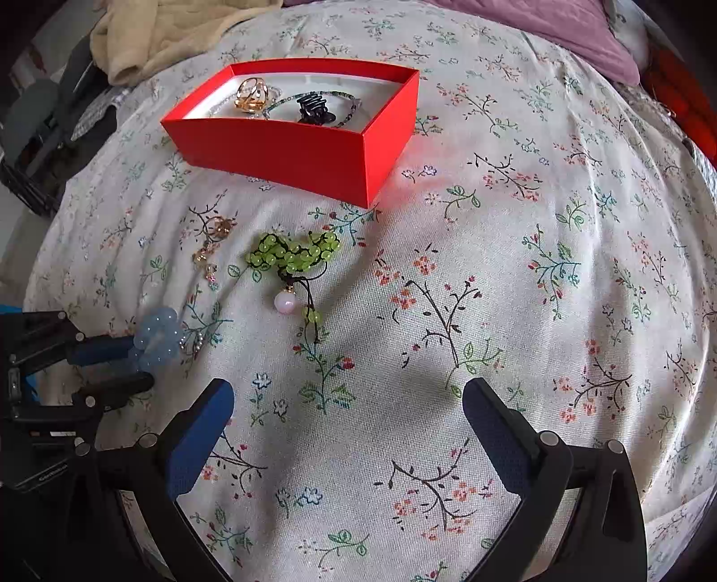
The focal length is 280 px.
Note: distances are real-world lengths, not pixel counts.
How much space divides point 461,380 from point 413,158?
0.486 feet

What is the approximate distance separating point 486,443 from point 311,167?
6.41 inches

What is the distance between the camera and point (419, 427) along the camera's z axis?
114 mm

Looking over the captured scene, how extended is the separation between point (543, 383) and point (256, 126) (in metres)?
0.211

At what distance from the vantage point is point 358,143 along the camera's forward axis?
0.115 meters

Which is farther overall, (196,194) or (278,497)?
(196,194)

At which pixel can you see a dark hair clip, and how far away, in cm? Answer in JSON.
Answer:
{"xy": [316, 110], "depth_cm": 13.5}

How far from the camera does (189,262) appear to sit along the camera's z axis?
0.164m

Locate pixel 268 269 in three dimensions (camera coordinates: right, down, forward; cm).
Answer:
(-4.8, -1.9, 15.5)

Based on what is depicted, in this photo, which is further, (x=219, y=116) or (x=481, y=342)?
(x=219, y=116)

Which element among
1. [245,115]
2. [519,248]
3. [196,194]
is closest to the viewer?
[519,248]

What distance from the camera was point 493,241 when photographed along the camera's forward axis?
13.9cm

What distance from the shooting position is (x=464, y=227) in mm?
143

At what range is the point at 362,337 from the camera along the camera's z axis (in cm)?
13.2

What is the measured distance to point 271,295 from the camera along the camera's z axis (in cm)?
15.0

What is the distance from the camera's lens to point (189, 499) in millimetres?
109

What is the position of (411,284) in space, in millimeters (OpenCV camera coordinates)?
(31, -9, 137)

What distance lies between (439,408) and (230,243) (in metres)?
0.155
